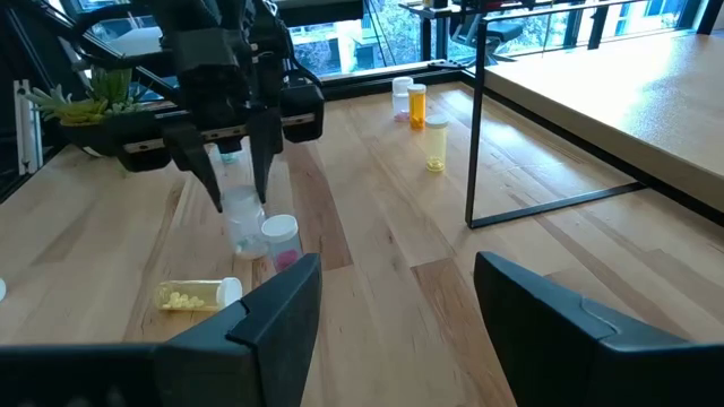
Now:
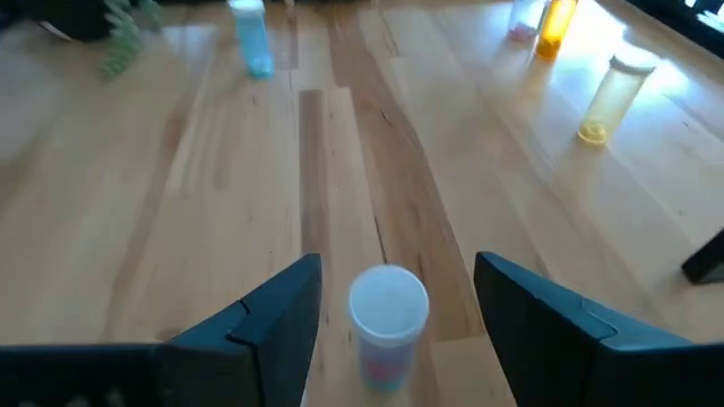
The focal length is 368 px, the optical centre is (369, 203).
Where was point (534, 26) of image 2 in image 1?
[408, 112]
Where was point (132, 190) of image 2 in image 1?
[150, 229]
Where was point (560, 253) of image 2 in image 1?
[401, 225]
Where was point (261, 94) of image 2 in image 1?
[231, 170]
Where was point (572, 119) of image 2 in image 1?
[424, 160]
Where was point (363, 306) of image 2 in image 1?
[268, 229]
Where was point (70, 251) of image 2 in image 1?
[115, 262]
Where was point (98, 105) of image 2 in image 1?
[123, 190]
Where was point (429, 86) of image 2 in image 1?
[338, 154]
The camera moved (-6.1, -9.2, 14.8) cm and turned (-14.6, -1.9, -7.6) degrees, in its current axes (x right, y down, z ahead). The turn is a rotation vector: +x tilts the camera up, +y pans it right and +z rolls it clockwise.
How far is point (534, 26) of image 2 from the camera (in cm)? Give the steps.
Match in image 1: (408, 112)
Lens distortion: small
Corrected for the turn = (408, 112) rotated by (14.6, 1.9, 7.6) degrees = (445, 11)
Parallax in x = 445 − 534 = -89 px
Pixels from centre = 445 − 369 = 76 px
Depth = (focal length × move right − pixels from centre × move ahead) ÷ parallax = (368 × (-6.1) − 76 × 14.8) ÷ (-89) = (-2244.8 − 1124.8) ÷ (-89) = -3369.6 ÷ (-89) = 37.9 cm
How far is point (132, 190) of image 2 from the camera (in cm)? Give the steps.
Match in image 1: (150, 229)
Lens distortion: small
Corrected for the turn = (150, 229) rotated by (14.6, 1.9, 7.6) degrees = (166, 106)
Parallax in y = 106 − 190 = -84 px
Pixels from centre = 106 − 203 = -97 px
Depth = (focal length × move down − pixels from centre × move ahead) ÷ parallax = (368 × (-9.2) − (-97) × 14.8) ÷ (-84) = (-3385.6 − (-1435.6)) ÷ (-84) = -1950 ÷ (-84) = 23.2 cm
